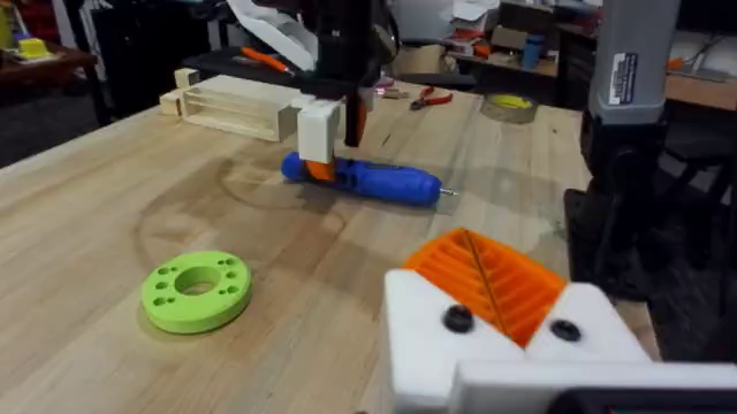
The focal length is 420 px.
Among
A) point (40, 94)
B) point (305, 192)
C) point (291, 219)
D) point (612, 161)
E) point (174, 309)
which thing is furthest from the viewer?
point (40, 94)

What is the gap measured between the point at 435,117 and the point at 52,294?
0.644m

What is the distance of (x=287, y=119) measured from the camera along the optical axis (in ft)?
2.182

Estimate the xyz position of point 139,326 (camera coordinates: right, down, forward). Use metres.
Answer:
(-0.186, 0.095, 0.345)

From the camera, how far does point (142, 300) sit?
0.368 m

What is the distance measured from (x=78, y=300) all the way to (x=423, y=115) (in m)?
0.626

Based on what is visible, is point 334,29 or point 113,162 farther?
point 113,162

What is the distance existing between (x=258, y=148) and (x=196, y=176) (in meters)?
0.114

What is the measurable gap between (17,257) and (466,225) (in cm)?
46.7

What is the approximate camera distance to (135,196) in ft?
1.663

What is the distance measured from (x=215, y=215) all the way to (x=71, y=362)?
0.207m

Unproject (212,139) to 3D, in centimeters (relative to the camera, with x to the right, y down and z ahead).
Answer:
(-23.9, -11.2, 65.5)

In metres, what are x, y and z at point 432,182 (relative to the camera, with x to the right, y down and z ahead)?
(0.080, -0.035, 0.502)

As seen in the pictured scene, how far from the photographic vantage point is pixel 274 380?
1.023 ft

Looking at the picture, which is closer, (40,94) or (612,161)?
(612,161)

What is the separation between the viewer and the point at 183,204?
49.9cm

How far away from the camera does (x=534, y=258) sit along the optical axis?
0.454 m

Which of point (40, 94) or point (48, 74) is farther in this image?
point (40, 94)

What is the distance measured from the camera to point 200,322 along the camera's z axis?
0.333m

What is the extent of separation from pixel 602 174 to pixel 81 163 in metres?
0.635

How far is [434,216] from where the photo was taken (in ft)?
1.675

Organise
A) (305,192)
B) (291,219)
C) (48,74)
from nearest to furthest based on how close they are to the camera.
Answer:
(291,219) → (305,192) → (48,74)

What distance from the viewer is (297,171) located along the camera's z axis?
1.773 ft
